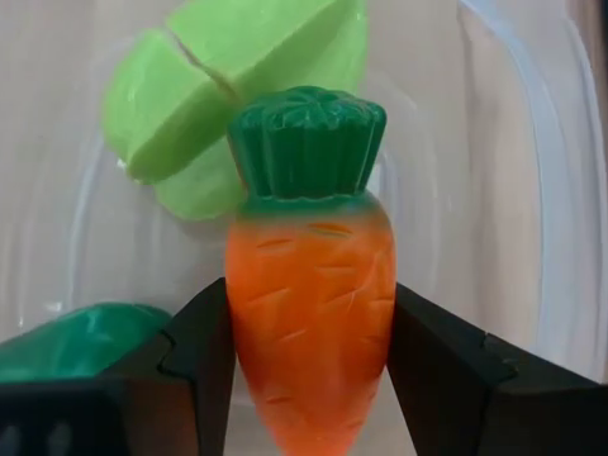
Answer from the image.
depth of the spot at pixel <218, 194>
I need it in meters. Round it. It's roughly 0.11 meters from the lens.
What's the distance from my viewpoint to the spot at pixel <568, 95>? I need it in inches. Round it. 7 inches or so.
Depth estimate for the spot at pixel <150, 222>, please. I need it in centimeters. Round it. It's 13 centimeters away.
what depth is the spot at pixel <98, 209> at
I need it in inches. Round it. Roughly 5 inches from the viewpoint.
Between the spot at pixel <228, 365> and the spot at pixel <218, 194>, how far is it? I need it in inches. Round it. Straight line: 2 inches.
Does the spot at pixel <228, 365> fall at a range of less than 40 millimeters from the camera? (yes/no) No.
